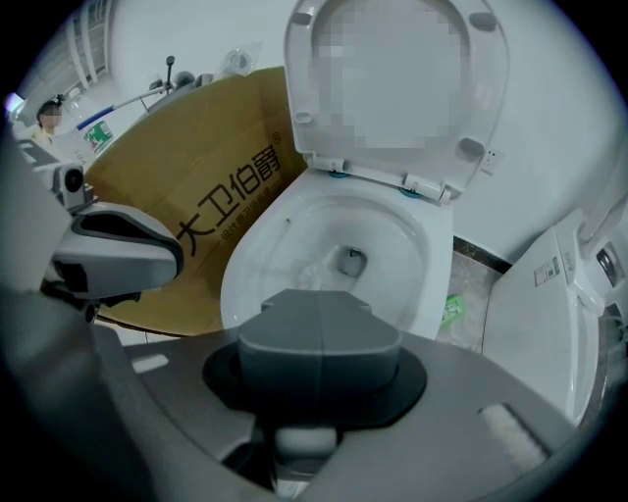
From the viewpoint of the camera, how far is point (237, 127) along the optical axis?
0.253m

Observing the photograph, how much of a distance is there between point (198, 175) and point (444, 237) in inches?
18.76

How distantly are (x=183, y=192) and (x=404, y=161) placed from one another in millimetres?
421

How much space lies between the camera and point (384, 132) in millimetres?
206

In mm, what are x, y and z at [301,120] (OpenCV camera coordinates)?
(-31, -260, 246)

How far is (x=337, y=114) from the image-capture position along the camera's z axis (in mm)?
218

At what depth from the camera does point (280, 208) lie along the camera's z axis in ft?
1.011

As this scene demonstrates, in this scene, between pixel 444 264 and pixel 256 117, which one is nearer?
pixel 444 264

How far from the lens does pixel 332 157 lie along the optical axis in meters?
0.294

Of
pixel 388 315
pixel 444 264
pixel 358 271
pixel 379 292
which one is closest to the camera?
pixel 444 264

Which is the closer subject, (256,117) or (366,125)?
(366,125)

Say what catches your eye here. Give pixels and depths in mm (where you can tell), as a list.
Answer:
- green wrapper (451,309)
- drain (352,259): 522 mm

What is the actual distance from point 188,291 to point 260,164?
0.375 metres

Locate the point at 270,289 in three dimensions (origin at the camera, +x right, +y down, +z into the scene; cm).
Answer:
(-10.0, 9.1, 30.3)

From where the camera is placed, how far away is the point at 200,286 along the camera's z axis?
319 millimetres

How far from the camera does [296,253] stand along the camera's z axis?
370 mm

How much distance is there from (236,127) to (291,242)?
0.978 ft

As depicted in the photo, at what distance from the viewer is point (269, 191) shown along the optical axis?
41.1 centimetres
